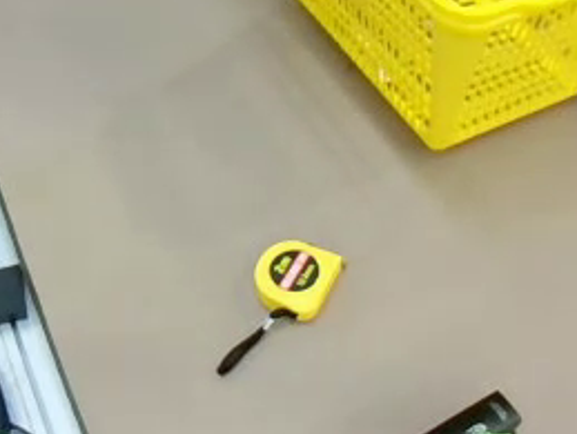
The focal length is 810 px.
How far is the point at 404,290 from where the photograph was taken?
0.63m

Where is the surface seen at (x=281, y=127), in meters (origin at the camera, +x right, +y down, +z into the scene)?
(-0.006, -0.081, 0.735)

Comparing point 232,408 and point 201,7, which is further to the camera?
point 201,7

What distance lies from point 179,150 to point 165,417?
25.7 centimetres

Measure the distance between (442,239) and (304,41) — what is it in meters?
0.27

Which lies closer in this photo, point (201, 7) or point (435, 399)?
point (435, 399)

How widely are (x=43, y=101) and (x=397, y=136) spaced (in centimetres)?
34.2

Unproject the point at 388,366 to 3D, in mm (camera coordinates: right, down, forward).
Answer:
(75, 111, 591)

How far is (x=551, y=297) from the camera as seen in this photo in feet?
2.06

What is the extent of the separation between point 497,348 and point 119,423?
289 millimetres

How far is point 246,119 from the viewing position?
742mm

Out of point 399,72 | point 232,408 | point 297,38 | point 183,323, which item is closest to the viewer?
point 232,408

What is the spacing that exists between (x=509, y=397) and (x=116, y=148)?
0.40 metres

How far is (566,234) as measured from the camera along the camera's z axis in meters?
0.66

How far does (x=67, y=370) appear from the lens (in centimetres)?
58.4

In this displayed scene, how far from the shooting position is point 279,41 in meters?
0.81

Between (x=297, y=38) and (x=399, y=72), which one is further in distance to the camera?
(x=297, y=38)

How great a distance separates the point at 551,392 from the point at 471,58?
261 millimetres

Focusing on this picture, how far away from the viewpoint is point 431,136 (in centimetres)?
69.0

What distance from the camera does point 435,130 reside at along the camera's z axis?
681 millimetres

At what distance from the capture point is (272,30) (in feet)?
2.69

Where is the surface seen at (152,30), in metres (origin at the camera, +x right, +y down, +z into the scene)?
(-0.141, -0.196, 0.822)

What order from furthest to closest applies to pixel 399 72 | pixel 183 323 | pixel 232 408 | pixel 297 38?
pixel 297 38
pixel 399 72
pixel 183 323
pixel 232 408
